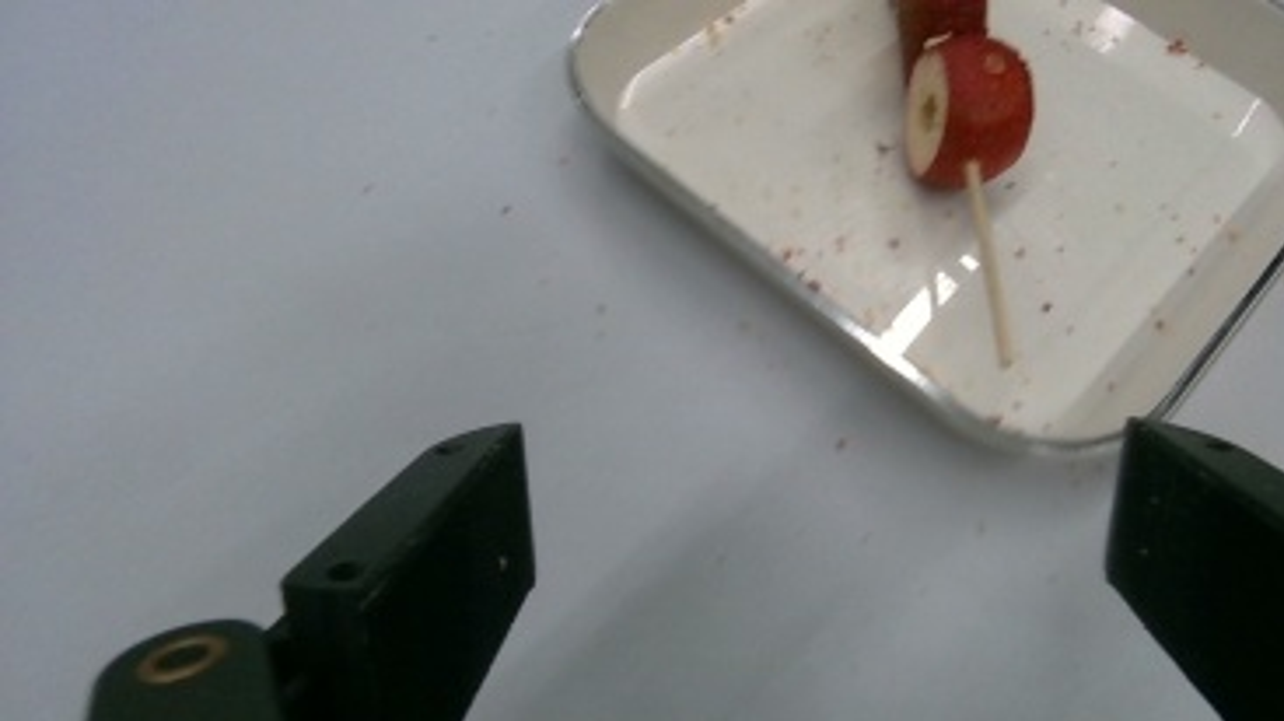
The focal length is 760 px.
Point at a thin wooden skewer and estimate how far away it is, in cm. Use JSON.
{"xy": [970, 166], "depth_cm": 16.1}
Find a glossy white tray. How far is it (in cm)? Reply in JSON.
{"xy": [1208, 113], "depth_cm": 19.4}
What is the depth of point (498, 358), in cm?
15.6
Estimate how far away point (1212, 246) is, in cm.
17.6
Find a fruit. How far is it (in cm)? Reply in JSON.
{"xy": [970, 96], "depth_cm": 15.5}
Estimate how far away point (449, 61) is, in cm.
19.0
